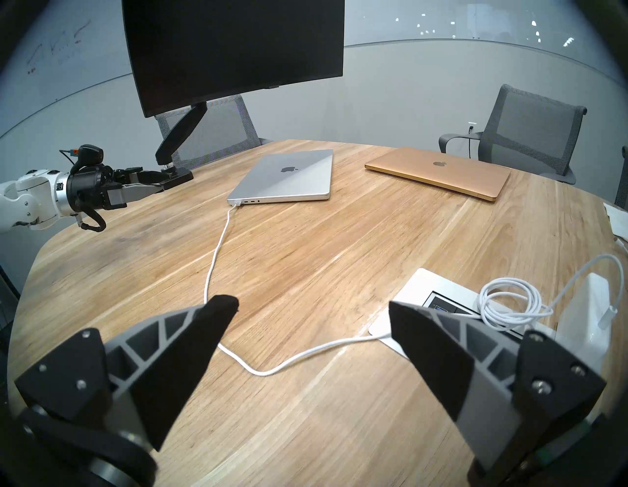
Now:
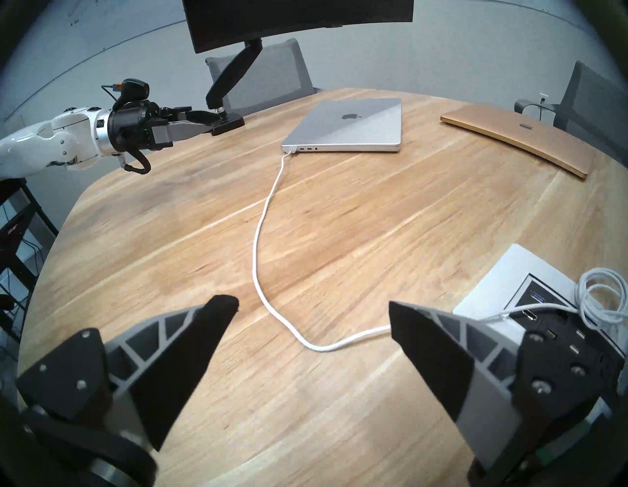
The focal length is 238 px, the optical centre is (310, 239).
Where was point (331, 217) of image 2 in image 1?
[272, 262]
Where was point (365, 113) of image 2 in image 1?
[301, 165]
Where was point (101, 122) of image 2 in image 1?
[60, 185]
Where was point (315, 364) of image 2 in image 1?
[261, 387]
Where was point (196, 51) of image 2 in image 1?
[145, 115]
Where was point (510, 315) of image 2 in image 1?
hidden
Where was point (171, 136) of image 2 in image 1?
[125, 198]
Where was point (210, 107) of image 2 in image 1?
[160, 163]
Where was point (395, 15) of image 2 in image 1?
[326, 72]
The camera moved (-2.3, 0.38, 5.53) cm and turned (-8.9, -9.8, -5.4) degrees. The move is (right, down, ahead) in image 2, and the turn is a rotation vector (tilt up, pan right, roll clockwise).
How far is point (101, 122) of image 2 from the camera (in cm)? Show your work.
Match in image 1: (60, 185)
Lens distortion: too large to triangulate
Estimated depth ≈ 31.4 cm
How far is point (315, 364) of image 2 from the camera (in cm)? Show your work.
Match in image 1: (261, 387)
Lens distortion: too large to triangulate
Estimated depth ≈ 17.3 cm
